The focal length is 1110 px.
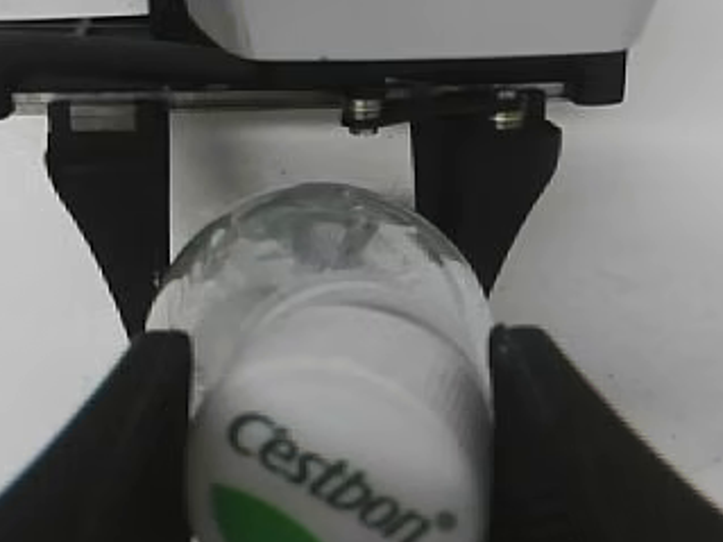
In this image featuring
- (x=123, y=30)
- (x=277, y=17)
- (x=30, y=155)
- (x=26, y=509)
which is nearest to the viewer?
(x=26, y=509)

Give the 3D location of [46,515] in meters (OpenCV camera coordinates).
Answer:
(-0.023, 0.018, 0.084)

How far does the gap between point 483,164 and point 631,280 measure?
8.2 cm

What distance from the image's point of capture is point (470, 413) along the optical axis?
0.107 metres

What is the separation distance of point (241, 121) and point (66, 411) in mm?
88

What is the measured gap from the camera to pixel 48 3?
0.285 meters

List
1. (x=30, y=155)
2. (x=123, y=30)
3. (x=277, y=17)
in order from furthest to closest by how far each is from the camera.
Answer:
(x=30, y=155)
(x=123, y=30)
(x=277, y=17)

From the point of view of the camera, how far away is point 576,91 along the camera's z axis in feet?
0.789

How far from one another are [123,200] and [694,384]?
0.161 m

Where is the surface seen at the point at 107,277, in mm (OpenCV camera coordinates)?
(-55, 1, 240)

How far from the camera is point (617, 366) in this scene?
0.300 meters

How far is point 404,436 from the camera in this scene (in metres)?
0.100

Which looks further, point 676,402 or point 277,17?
point 676,402

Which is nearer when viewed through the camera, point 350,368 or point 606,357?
point 350,368

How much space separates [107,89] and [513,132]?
0.280 ft

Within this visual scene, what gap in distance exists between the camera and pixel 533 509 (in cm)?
9.8

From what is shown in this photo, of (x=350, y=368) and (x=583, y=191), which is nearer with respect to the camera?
(x=350, y=368)

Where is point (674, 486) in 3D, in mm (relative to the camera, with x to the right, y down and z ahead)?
(24, 17, 88)

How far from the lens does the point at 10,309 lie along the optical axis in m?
0.289

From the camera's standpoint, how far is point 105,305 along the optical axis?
11.45 inches

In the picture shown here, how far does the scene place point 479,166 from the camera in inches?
9.27

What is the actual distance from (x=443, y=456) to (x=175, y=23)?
0.454ft

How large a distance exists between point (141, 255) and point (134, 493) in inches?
5.89
